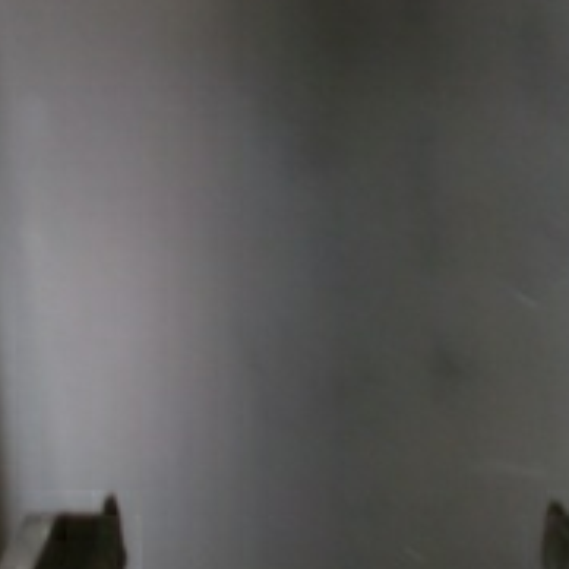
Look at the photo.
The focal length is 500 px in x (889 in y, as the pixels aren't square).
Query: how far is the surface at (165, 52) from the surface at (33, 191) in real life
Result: approx 5.9cm
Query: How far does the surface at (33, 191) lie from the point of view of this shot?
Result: It's 19.0cm away.
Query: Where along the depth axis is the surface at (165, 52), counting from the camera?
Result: Depth: 17.8cm.
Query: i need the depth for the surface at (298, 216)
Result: 18.5cm, roughly.
